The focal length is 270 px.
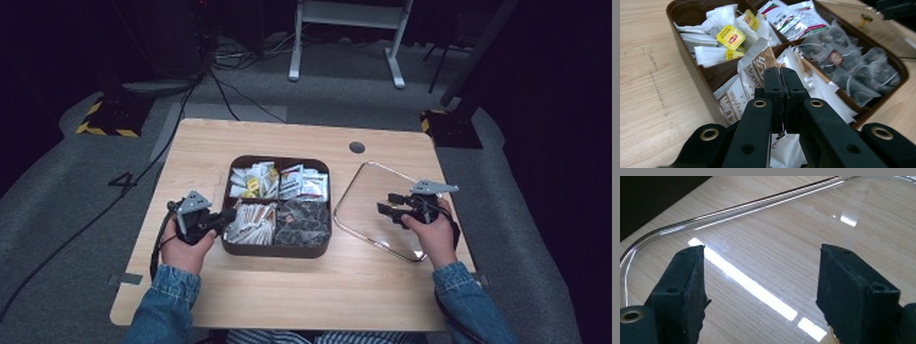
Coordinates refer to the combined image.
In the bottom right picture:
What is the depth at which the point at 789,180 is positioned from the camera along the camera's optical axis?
241 millimetres

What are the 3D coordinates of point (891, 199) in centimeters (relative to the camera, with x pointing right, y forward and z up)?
(9.7, 22.5, 4.9)

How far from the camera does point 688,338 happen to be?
0.072 metres

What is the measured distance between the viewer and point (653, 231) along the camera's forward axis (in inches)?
8.04

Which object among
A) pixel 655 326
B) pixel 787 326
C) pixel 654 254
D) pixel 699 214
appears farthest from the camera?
pixel 699 214

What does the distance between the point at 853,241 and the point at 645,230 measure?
158 millimetres

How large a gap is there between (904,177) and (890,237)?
0.232 feet

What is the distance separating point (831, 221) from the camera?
0.211m

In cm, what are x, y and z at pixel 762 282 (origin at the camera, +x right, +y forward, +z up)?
(-0.4, 18.1, -1.4)

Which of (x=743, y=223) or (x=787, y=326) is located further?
(x=743, y=223)

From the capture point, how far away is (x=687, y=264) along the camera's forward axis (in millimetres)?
84

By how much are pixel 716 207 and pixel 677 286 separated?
159mm

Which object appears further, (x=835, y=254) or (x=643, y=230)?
(x=643, y=230)

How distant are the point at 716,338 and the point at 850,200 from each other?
149 mm

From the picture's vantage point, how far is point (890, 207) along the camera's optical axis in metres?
0.220

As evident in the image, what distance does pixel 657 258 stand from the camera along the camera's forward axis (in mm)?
192

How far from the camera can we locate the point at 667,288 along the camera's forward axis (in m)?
0.071
